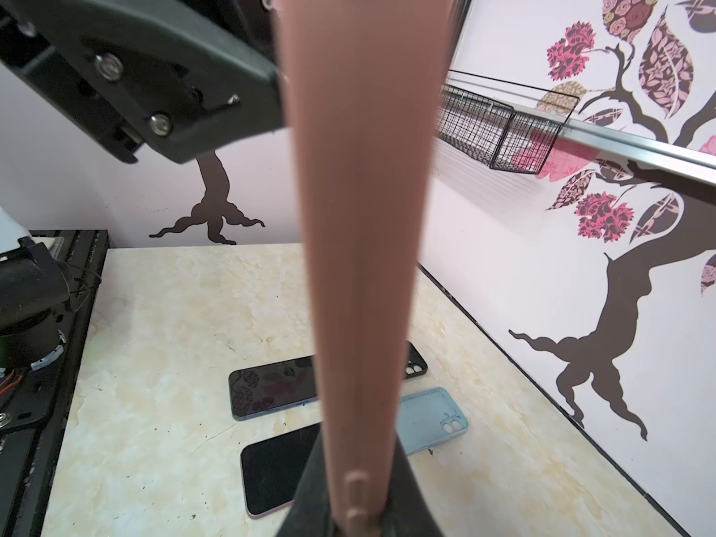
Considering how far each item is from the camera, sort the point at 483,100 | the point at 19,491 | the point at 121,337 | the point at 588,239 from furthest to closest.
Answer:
1. the point at 483,100
2. the point at 588,239
3. the point at 121,337
4. the point at 19,491

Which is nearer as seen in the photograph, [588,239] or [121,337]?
[121,337]

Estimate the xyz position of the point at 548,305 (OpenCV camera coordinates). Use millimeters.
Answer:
(387, 70, 615)

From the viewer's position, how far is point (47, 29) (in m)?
0.08

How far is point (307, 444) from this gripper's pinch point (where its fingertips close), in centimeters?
34.2

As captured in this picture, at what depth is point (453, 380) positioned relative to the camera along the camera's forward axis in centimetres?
55.1

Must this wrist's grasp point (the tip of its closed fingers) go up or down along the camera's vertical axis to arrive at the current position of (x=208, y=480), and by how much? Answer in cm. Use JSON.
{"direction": "down", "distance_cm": 17.1}

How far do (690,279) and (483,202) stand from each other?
0.37 m

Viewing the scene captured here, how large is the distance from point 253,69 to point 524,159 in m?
0.69

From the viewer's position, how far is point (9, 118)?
485 mm

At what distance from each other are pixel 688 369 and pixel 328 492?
644mm

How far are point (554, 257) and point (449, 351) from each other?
272 mm

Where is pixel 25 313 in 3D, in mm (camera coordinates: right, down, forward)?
(-352, 45, 319)

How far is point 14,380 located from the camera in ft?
1.17

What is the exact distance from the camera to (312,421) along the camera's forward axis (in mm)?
423

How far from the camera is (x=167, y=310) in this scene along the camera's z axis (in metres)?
0.51

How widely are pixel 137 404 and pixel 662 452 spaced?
2.519 feet

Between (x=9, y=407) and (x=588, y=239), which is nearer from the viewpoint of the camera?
(x=9, y=407)

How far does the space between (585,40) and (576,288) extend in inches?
16.35

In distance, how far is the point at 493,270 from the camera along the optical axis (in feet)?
2.33

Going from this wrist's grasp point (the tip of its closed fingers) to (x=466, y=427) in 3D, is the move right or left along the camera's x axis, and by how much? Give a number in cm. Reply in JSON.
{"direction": "right", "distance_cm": 16.9}

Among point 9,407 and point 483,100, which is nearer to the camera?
point 9,407

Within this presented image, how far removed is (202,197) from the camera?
0.69 meters

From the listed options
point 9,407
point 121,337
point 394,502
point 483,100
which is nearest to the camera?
point 394,502

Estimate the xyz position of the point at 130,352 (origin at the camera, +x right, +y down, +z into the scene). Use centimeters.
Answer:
(-32.2, 11.1, 43.1)

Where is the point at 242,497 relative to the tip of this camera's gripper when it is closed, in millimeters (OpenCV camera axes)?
(-123, 185, 239)

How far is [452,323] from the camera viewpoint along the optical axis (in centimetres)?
68.8
